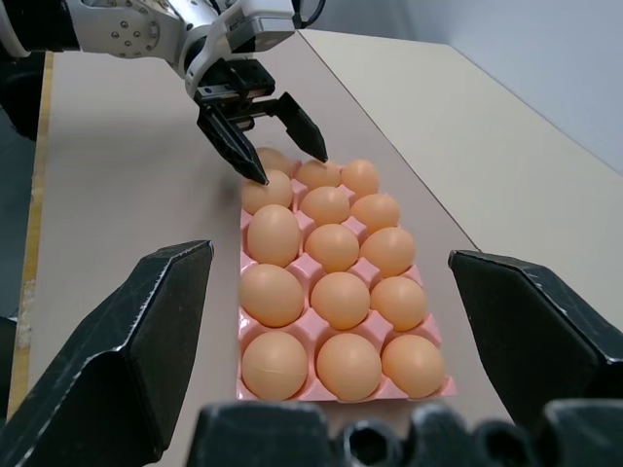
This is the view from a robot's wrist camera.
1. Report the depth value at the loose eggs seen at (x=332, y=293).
10.0in.
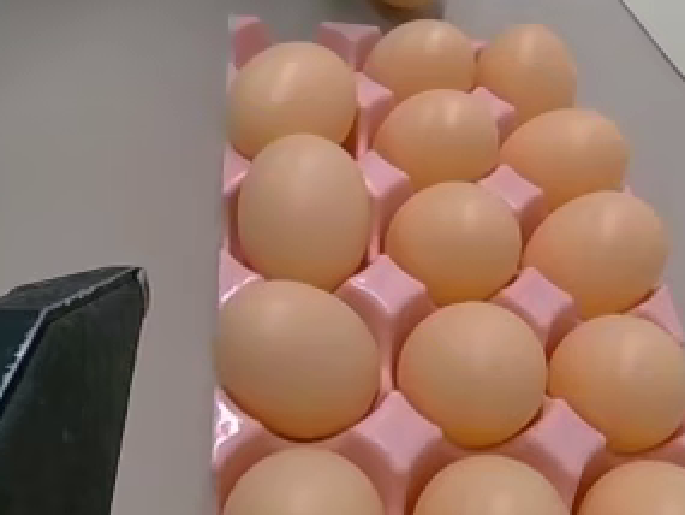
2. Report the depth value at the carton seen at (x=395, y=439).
9.4in.
